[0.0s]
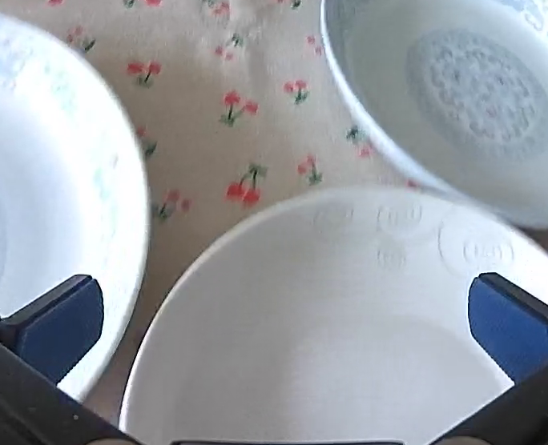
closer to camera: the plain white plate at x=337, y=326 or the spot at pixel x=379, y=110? plain white plate at x=337, y=326
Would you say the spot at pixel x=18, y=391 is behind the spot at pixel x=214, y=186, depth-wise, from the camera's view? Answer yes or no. No
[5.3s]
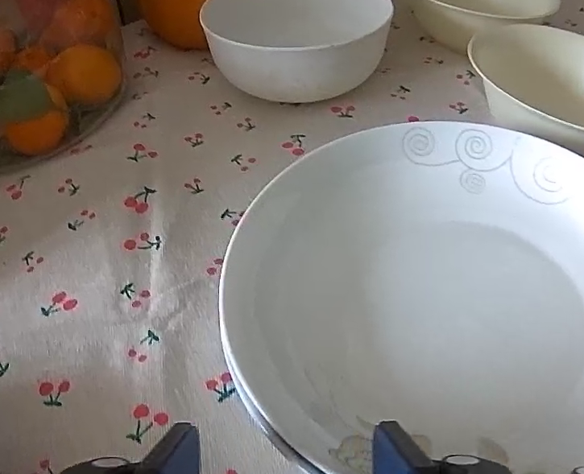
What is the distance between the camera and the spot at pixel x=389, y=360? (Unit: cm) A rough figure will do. 20
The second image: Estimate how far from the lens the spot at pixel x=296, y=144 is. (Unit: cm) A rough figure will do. 30
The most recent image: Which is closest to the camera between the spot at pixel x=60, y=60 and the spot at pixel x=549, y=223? spot at pixel x=549, y=223
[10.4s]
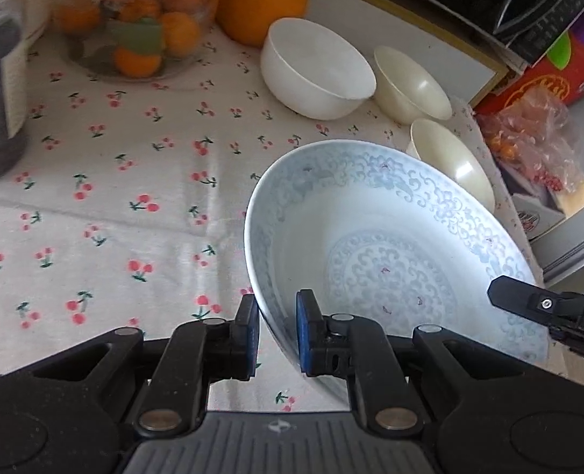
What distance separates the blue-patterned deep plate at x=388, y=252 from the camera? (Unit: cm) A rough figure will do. 20
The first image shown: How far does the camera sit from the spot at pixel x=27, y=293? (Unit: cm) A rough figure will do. 17
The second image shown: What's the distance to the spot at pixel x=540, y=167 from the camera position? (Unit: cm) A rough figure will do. 23
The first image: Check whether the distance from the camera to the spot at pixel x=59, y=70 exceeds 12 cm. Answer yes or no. Yes
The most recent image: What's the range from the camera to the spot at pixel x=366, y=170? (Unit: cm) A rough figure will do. 21
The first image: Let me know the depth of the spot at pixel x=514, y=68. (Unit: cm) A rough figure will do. 27
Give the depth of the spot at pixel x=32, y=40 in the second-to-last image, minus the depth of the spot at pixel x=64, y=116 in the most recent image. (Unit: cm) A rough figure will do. 6
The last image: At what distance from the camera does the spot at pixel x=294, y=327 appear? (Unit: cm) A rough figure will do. 15
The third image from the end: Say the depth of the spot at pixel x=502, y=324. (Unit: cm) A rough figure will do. 12
